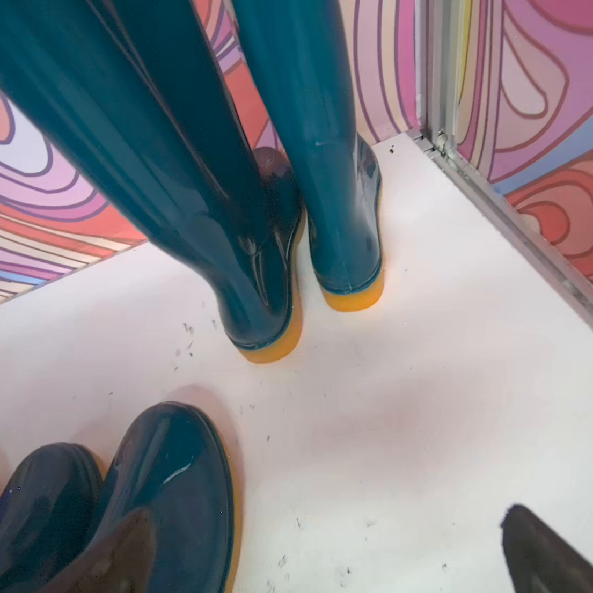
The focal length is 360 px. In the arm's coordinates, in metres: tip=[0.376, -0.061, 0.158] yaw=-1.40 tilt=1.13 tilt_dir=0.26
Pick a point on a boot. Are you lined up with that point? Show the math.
Boot: pixel (290, 32)
Spot straight below the gripper: (381, 579)
Gap right in the picture ≈ -0.006 m
Gap up in the picture ≈ 0.158 m
Picture right, in the arm's axes = (cos(yaw), sin(yaw)) = (cos(-1.40), sin(-1.40)) = (0.170, -0.985)
Picture up, in the arm's axes = (-sin(yaw), cos(yaw)) = (0.985, 0.170)
Move = gap right × picture right + gap up × picture up = -0.006 × (0.170, -0.985) + 0.158 × (0.985, 0.170) = (0.155, 0.033) m
New position = tip + move = (0.376, -0.061) + (0.155, 0.033) = (0.531, -0.028) m
Distance to move = √(0.155² + 0.033²) = 0.158 m
Lined up (within 0.02 m)? 0.158 ≥ 0.02, so no
